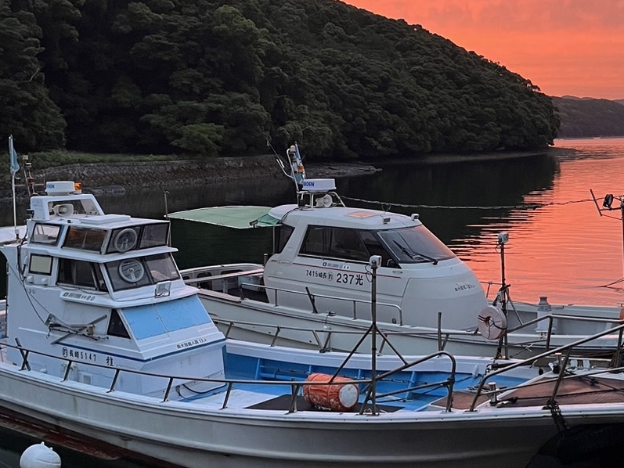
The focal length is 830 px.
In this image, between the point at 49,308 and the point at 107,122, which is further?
the point at 107,122

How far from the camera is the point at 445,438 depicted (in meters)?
9.07

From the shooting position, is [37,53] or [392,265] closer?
[392,265]

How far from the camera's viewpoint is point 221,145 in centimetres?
6680

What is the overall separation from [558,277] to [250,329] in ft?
44.8

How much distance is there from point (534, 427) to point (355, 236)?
249 inches

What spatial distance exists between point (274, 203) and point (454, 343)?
33074 millimetres

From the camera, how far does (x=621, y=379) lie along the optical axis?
366 inches

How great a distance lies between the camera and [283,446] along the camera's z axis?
32.4ft

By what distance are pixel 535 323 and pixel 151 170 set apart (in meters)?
47.5

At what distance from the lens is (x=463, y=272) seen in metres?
14.4

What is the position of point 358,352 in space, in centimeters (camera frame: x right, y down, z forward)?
(72, 181, 1291)

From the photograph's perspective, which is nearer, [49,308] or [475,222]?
[49,308]

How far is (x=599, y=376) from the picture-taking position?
9.51 metres

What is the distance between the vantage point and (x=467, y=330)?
1388 centimetres

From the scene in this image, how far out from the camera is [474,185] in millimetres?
60615

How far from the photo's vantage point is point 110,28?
6997 centimetres

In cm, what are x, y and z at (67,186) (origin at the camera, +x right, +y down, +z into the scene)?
(-377, -75, 1325)

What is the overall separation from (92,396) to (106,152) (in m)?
56.9

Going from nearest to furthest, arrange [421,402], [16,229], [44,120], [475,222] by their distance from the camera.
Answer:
1. [421,402]
2. [16,229]
3. [475,222]
4. [44,120]

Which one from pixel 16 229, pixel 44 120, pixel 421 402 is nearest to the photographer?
pixel 421 402

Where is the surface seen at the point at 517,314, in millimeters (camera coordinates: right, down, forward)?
(3634, 1418, 14629)

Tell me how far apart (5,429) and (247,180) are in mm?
51984
